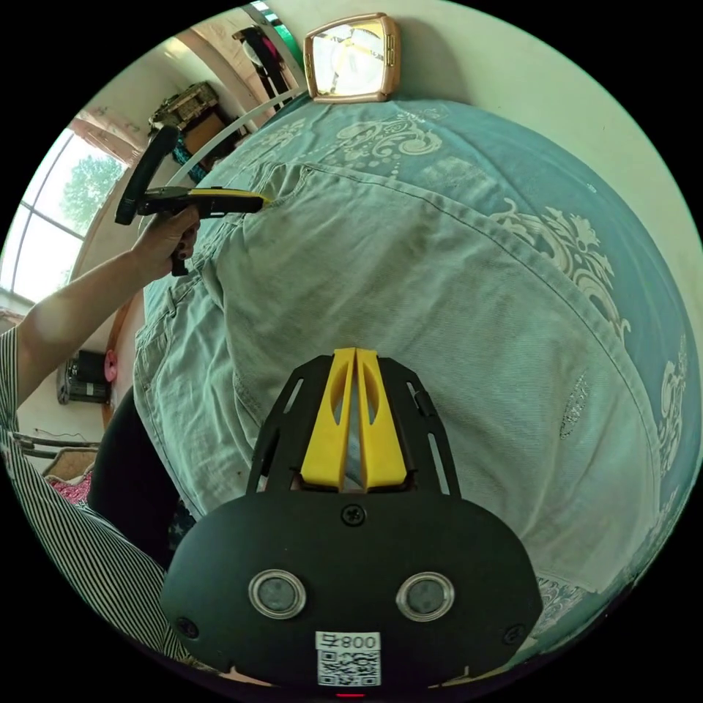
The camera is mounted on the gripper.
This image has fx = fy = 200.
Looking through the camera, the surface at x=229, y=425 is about 194 millimeters away.
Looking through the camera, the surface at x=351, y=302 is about 211 millimeters away.
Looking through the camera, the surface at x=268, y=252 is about 247 millimeters away.
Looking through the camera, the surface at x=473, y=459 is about 154 millimeters away.
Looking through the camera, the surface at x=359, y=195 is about 232 millimeters away.
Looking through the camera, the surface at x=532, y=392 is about 149 millimeters away.
